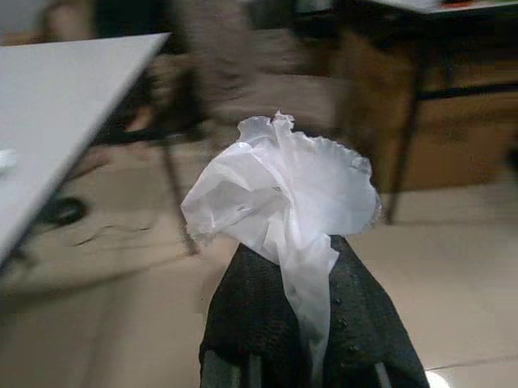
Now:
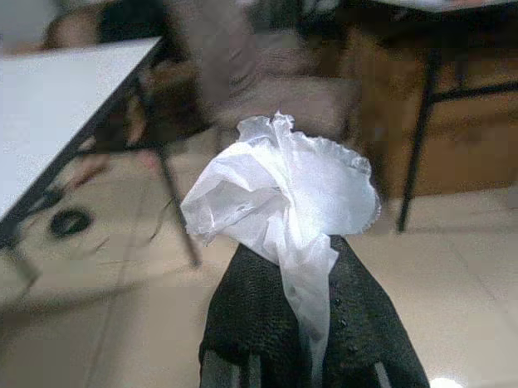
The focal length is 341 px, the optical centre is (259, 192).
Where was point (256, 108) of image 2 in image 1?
[253, 103]
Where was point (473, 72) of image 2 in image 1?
[459, 73]
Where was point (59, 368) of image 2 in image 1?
[58, 350]
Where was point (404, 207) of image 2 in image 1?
[392, 202]
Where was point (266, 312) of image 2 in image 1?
on the gripper
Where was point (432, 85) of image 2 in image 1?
[419, 85]
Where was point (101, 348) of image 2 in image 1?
[99, 331]
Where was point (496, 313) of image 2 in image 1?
[474, 300]
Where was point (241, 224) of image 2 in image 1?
moved
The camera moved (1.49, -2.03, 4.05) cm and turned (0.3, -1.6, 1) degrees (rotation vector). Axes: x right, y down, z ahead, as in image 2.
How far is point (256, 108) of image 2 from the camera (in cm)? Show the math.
Match in image 1: (253, 103)
Lens distortion: small
Without the rotation = (253, 103) rotated by (-0.3, 1.6, -1) degrees = (261, 105)
Parallax in x = 261 - 256 = 5 px, too small to triangulate
Depth by eye ≈ 108.2 cm
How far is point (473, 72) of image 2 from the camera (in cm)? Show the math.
Match in image 1: (459, 73)
Lens distortion: small
Without the rotation = (459, 73) rotated by (-0.3, 1.6, -1) degrees = (469, 69)
Parallax in x = 469 - 473 = -4 px, too small to triangulate
Depth by eye ≈ 96.6 cm
